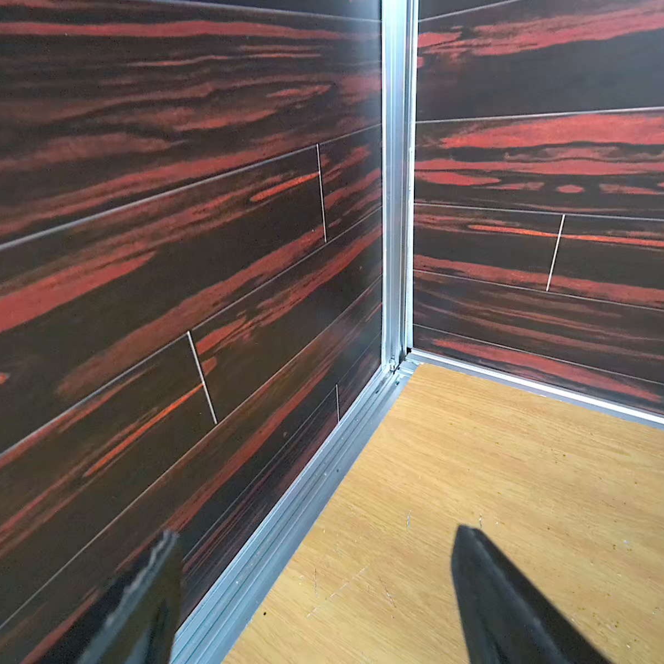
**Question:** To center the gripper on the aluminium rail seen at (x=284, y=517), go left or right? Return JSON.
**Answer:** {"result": "left"}

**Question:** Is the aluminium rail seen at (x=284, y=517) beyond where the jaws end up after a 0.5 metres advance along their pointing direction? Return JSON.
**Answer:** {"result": false}

